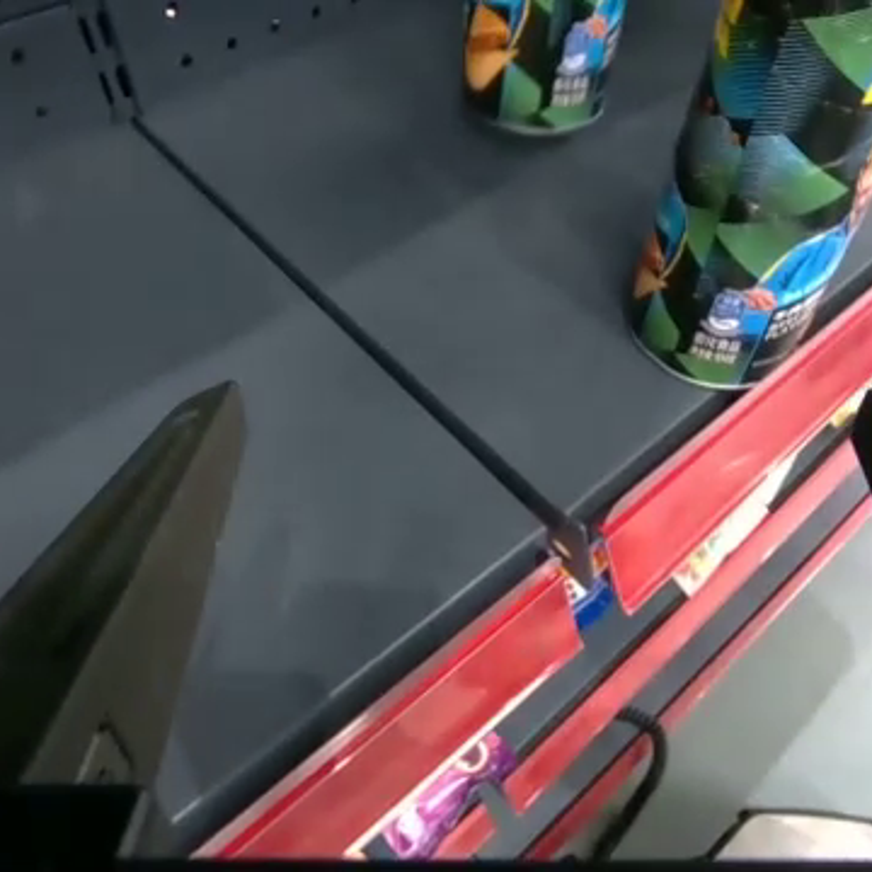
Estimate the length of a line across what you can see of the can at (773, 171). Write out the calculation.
Actual size ≈ 6.3 cm
Edges: (680, 134), (867, 209)
Size in pixels = √((867 - 680)² + (209 - 134)²) = 201 px
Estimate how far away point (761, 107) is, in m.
0.221
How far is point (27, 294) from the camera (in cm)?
30.9
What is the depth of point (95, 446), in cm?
27.1
